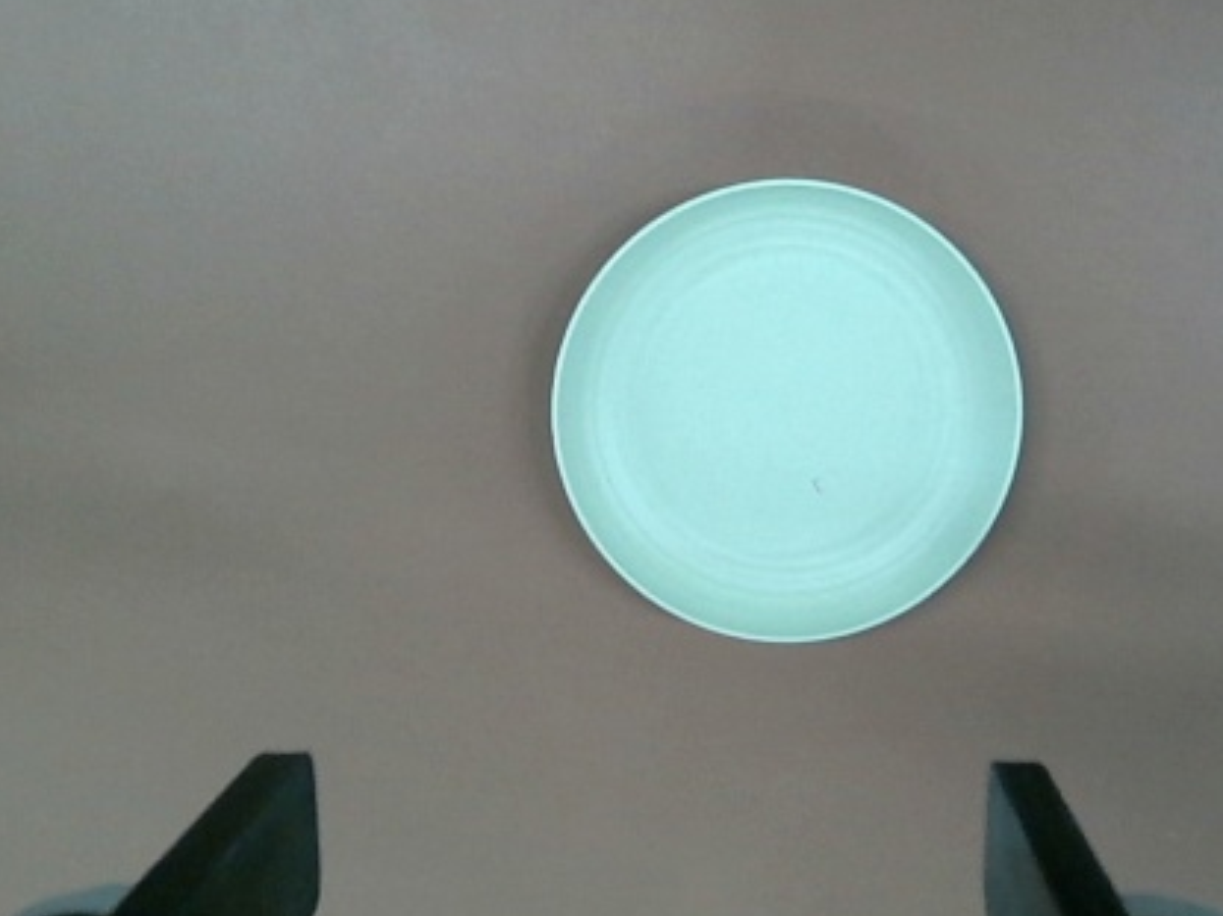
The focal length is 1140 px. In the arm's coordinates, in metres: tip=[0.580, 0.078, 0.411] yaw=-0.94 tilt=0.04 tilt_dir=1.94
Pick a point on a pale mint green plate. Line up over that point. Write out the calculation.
Pale mint green plate: pixel (785, 378)
Going straight down, the gripper lands at: (737, 403)
Gap right in the picture ~ 0.025 m
Gap up in the picture ~ 0.012 m
Picture right, in the arm's axes = (cos(yaw), sin(yaw)) = (cos(-0.94), sin(-0.94)) = (0.590, -0.808)
Picture up, in the arm's axes = (-sin(yaw), cos(yaw)) = (0.808, 0.590)
Move = gap right * picture right + gap up * picture up = 0.025 * (0.590, -0.808) + 0.012 * (0.808, 0.590) = (0.024, -0.013) m
Goal = tip + move = (0.580, 0.078) + (0.024, -0.013) = (0.604, 0.065) m
Distance to move = sqrt(0.024**2 + (-0.013)**2) = 0.027 m
Already lined up (within 0.02 m)? 0.027 >= 0.02, so no
